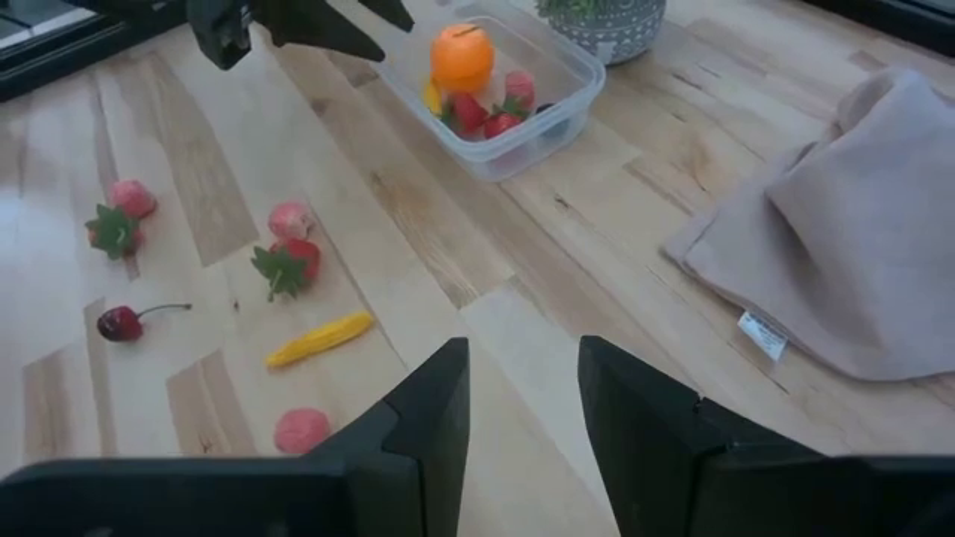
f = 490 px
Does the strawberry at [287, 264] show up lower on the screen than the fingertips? no
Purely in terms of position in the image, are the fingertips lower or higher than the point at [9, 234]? lower
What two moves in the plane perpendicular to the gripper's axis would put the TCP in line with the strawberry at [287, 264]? left: 13.3 cm, then down: 4.9 cm
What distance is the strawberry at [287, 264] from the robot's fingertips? 24.0 cm
